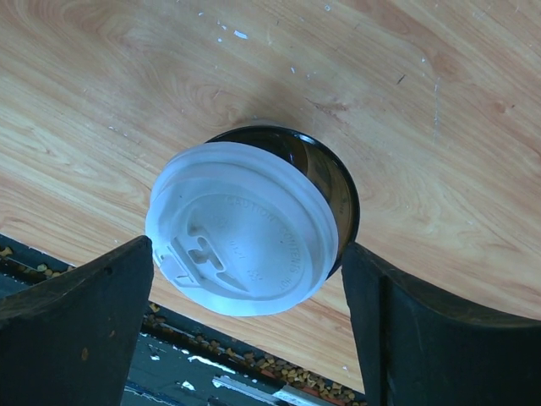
From the camera, how far is the spot at <18, 315>? Tell me briefly.
About 6.9 centimetres.
Please tell me whether the spot at <295, 248> or the spot at <418, 330> is farther from the camera. Tell me briefly.
Farther: the spot at <295, 248>
What's the 3D distance the spot at <79, 148> to the spot at <295, 248>? Tell me briefly.
roughly 18.1 centimetres
How far away does the spot at <79, 148> sit from the point where this was shot? Tell me briefly.
It's 24.4 centimetres away.
How far does the spot at <259, 288> lie from the point of view of this shot? Tell me briefly.
Depth: 16.2 centimetres.
